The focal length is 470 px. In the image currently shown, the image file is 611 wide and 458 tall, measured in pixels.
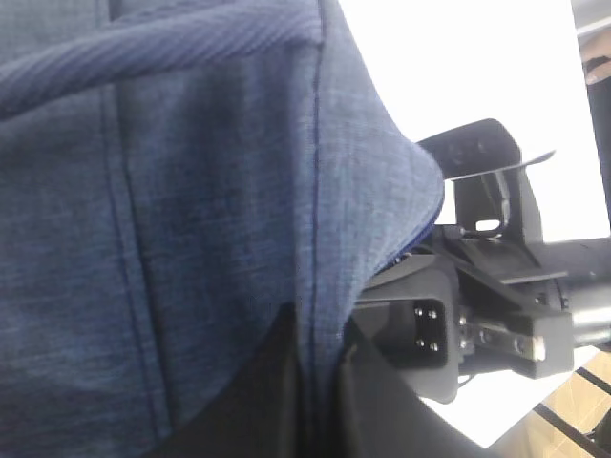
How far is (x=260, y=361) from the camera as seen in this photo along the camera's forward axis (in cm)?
9.0

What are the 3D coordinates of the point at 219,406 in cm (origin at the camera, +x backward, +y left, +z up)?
(-7.5, 1.4, -3.1)

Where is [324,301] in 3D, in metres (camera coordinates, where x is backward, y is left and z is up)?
(-0.092, -0.004, -0.017)

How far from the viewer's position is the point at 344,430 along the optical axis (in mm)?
67

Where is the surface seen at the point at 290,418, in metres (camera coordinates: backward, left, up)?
(-0.073, 0.002, -0.032)

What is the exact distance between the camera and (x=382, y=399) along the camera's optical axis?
0.248 feet

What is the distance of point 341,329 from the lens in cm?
9.3

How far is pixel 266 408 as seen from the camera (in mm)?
73

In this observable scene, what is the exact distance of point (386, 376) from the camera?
8.4 cm

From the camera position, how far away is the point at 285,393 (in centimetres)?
7.8

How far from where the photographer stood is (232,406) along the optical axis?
7.4 cm

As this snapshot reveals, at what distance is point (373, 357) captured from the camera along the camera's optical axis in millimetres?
90
